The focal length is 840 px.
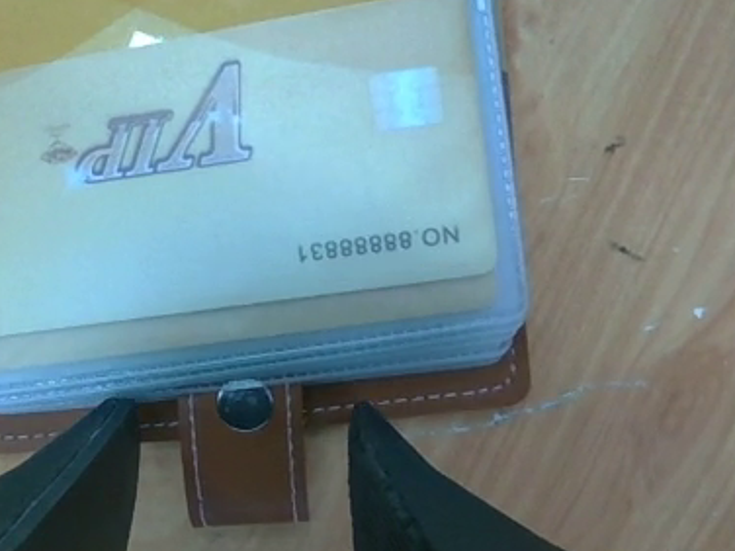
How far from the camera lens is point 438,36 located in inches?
5.09

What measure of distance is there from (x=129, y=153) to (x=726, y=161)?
101 mm

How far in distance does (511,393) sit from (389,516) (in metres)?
0.07

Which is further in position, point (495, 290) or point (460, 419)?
point (460, 419)

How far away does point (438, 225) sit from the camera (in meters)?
0.13

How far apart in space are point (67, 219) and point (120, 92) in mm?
21

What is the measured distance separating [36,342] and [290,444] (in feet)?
0.15

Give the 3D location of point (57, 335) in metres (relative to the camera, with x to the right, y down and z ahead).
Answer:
(-0.050, 0.009, 0.130)

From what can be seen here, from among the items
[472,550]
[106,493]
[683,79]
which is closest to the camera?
[472,550]

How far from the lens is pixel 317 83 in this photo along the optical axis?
0.13 metres

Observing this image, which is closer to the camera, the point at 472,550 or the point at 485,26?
the point at 472,550

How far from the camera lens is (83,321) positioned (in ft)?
0.43

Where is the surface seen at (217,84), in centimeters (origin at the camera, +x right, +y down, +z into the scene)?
(-2.3, -2.9, 12.8)

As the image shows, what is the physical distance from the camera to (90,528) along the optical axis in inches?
4.01

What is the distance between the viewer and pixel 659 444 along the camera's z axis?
161 mm

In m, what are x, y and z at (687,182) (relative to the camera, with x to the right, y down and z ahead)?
(0.054, -0.016, 0.152)

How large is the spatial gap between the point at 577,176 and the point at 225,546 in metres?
0.10

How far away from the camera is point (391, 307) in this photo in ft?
0.44

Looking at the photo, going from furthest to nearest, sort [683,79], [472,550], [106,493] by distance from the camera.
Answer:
[683,79]
[106,493]
[472,550]

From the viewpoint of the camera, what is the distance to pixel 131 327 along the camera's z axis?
0.13 m

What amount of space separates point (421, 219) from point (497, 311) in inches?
0.74

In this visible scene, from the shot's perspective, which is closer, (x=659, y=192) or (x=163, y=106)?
(x=163, y=106)

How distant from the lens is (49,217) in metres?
0.13
